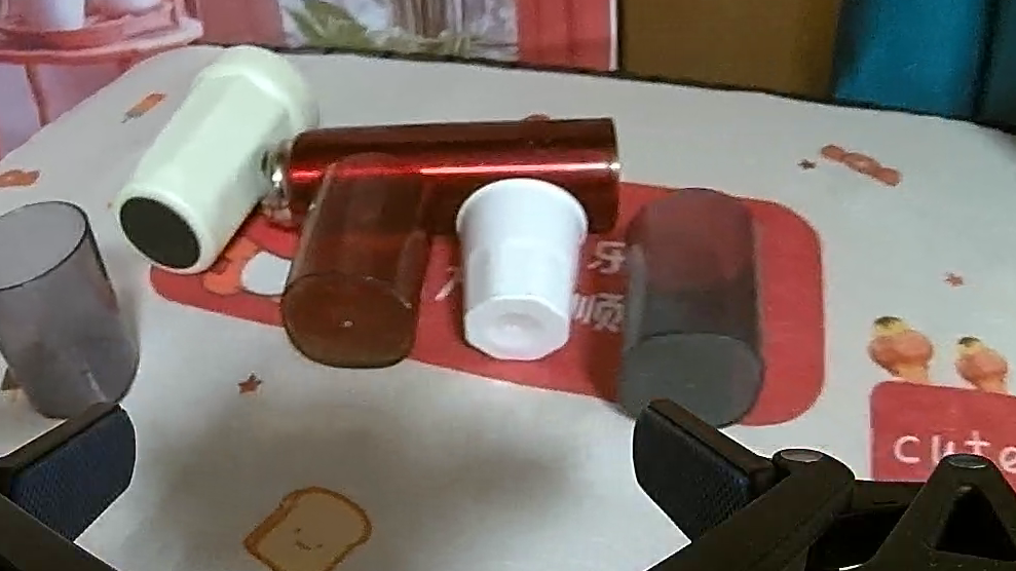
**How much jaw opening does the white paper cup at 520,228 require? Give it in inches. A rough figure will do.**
~2 in

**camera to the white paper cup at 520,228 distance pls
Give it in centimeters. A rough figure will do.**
~35 cm

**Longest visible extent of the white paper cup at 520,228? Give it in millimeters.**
~85 mm

